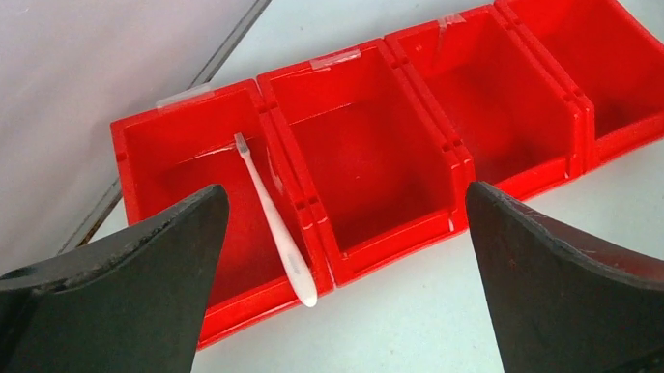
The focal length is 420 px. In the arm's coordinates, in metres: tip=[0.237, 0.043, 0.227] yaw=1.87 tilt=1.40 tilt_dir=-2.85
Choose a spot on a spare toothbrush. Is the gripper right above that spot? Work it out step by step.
Spare toothbrush: at (271, 218)
Where the gripper would land: (343, 300)
Offset right in the picture ≈ -0.057 m
Offset up in the picture ≈ 0.055 m
Picture right, in the arm's axes = (cos(yaw), sin(yaw)) = (cos(1.87), sin(1.87)) = (-0.295, 0.956)
Picture up, in the arm's axes = (-sin(yaw), cos(yaw)) = (-0.956, -0.295)
Move = offset right × picture right + offset up × picture up = -0.057 × (-0.295, 0.956) + 0.055 × (-0.956, -0.295) = (-0.036, -0.071) m
New position = tip + move = (0.237, 0.043) + (-0.036, -0.071) = (0.201, -0.028) m
Distance to move = √((-0.036)² + (-0.071)²) = 0.080 m
Lined up (within 0.02 m)? 0.080 ≥ 0.02, so no
